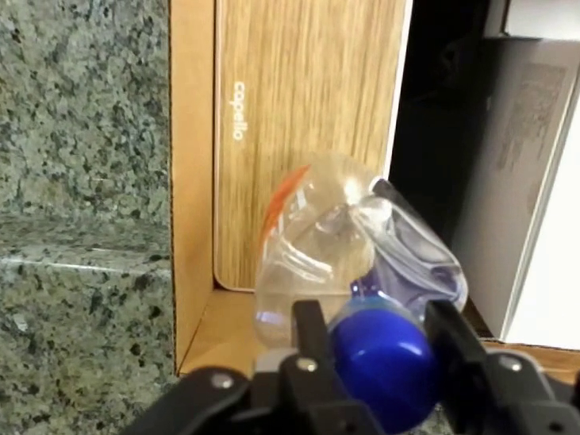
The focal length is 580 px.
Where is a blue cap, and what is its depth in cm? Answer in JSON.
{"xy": [387, 363], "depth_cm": 14.8}
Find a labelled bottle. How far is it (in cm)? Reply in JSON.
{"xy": [355, 256], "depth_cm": 19.2}
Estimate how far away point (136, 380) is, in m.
0.437
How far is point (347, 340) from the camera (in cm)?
15.2
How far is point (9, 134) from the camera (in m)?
0.487
